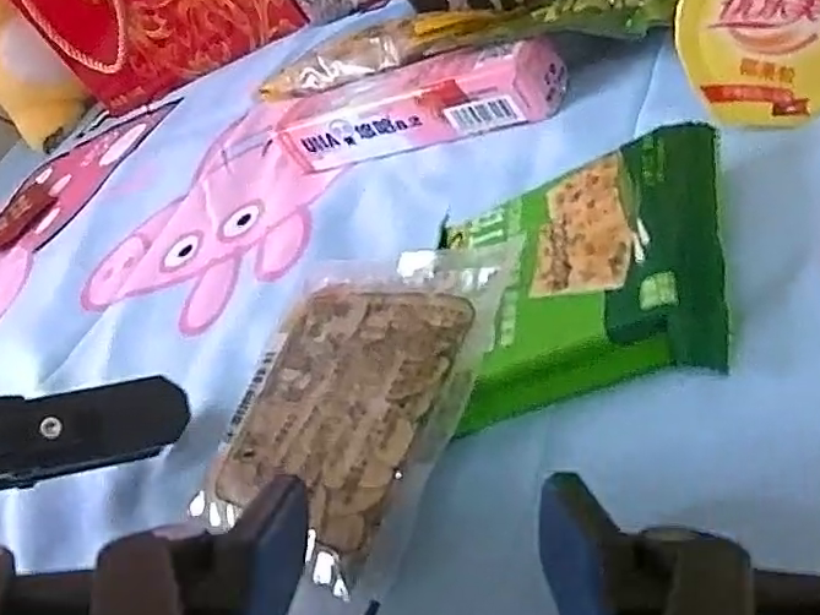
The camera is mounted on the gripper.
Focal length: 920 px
Working up from the photo's lower edge, would the yellow-lidded cup be met later than the green packet at (604, 252)?
A: no
B: yes
B
Sliding the seed packet at (347, 412) straight sideways in the image until it meets the yellow-lidded cup, which direction would it travel: left or right?
A: left
B: right
B
To protect a centred gripper from the yellow-lidded cup, on which side should a bumper pad go, right or left?
A: right
B: left
A
Someone behind the camera is looking at the seed packet at (347, 412). Which way should they turn their head to see the green packet at (604, 252), left or right?
A: left
B: right
B
